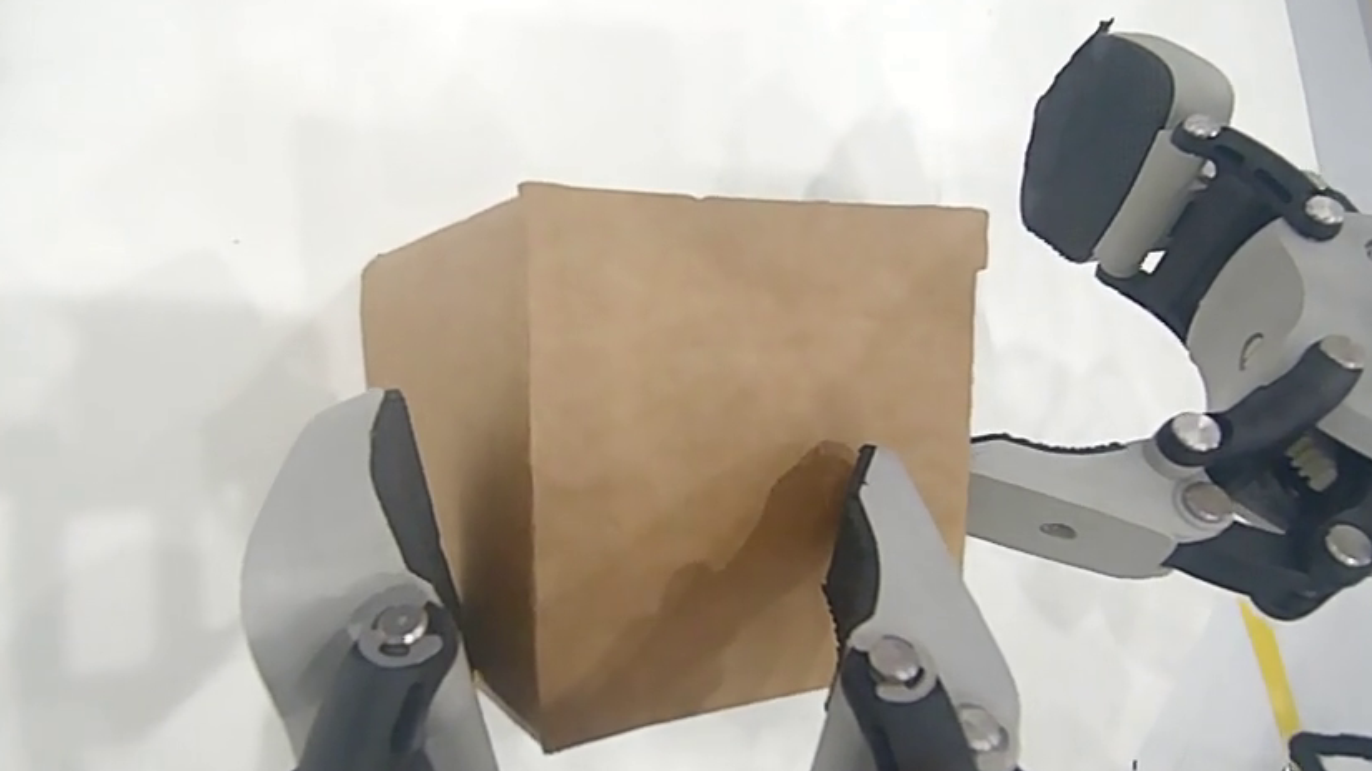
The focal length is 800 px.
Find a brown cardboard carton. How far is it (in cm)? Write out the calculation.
Position in the image: (649, 392)
Edges: (647, 724), (678, 196)
Apparent span = √((678 − 647)² + (724 − 196)²) = 529 px
Physical span ≈ 7.9 cm
Distance = focal length × physical span / apparent span = 800 × 7.9 / 529 = 11.9 cm
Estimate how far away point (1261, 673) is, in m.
1.88
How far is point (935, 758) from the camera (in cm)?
8.1
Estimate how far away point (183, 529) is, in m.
0.15
